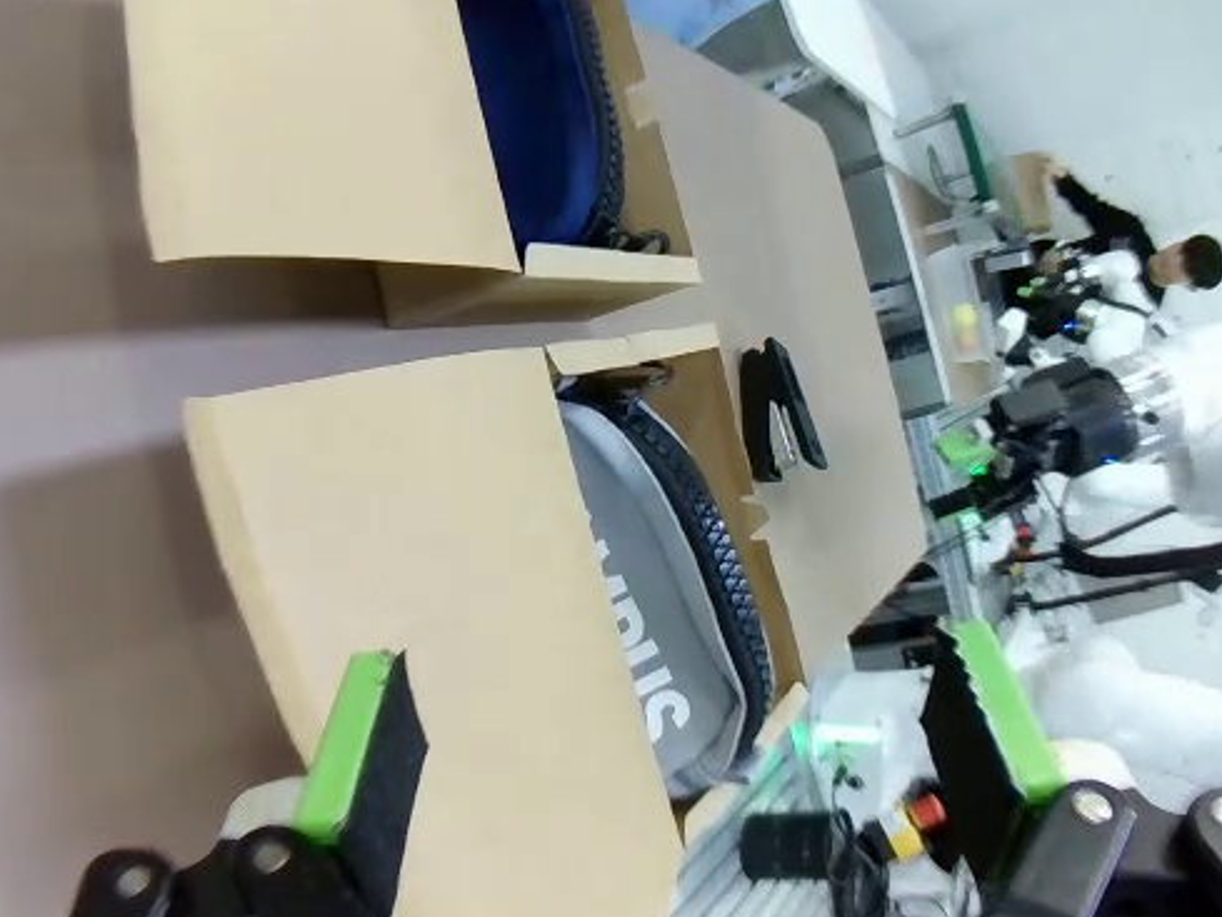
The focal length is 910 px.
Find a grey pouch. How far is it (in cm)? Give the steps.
Position in the image: (623, 568)
Opposite edges: (625, 392), (731, 775)
Apparent size = sqrt((731 - 625)**2 + (775 - 392)**2) = 397 px
Real size ~ 19.7 cm
Depth = focal length * real size / apparent size = 910 * 19.7 / 397 = 45.2 cm
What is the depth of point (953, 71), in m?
2.967
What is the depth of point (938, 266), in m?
2.147
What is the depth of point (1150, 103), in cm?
265.1
